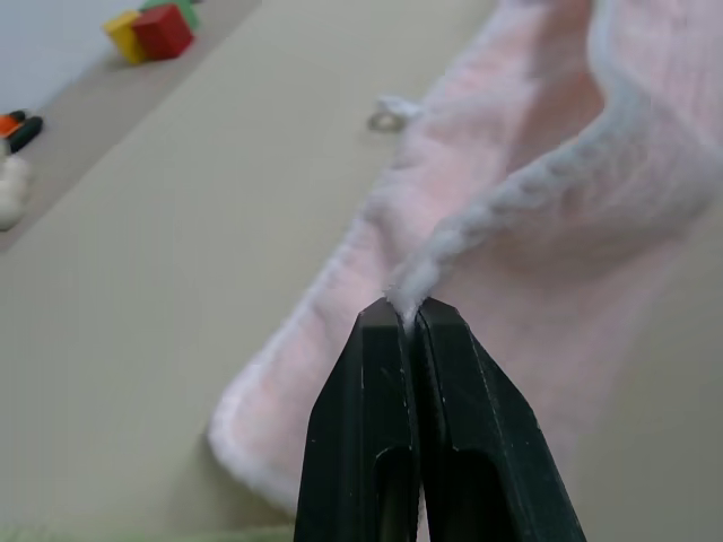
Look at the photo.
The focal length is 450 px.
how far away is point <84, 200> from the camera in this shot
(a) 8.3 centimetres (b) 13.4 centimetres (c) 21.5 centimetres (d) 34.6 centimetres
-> (d)
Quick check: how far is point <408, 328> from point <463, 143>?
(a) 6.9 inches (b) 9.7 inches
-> (a)
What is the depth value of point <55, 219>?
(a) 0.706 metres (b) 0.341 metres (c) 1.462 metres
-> (b)
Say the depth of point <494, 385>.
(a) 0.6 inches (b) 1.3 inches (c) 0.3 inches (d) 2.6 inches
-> (d)
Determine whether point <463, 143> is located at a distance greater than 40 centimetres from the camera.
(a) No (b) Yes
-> (a)
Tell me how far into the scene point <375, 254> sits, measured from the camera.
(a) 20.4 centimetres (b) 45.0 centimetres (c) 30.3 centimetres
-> (a)
